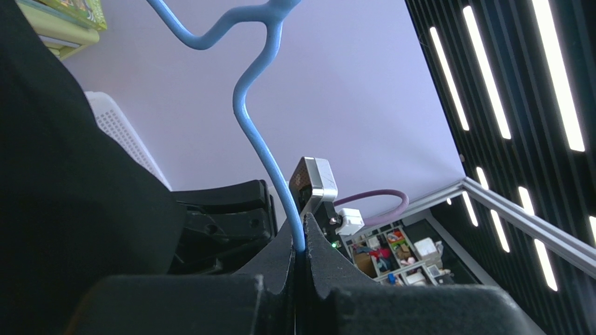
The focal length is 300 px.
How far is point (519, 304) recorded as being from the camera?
12.184ft

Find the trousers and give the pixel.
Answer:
[63, 175]

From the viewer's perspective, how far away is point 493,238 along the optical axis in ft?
13.028

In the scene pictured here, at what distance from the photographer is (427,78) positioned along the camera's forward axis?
824mm

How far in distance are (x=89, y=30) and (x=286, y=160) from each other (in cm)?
58.9

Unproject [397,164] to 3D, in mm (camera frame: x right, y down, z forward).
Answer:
(278, -19, 884)

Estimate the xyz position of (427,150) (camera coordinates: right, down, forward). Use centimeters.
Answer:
(36.2, -5.6, 87.4)

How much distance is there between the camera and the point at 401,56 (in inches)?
31.94

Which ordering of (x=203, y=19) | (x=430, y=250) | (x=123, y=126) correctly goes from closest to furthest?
(x=203, y=19) < (x=123, y=126) < (x=430, y=250)

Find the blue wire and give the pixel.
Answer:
(260, 142)

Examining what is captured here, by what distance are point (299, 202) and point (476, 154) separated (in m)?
3.818

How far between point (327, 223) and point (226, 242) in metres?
0.080

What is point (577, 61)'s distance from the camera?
1.883m

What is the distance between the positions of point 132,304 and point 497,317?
37 mm

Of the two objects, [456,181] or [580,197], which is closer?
[456,181]

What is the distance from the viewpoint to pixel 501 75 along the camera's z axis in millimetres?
2542

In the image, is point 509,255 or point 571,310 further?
point 509,255

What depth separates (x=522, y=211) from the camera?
640mm

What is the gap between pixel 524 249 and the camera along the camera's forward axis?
3.325 meters
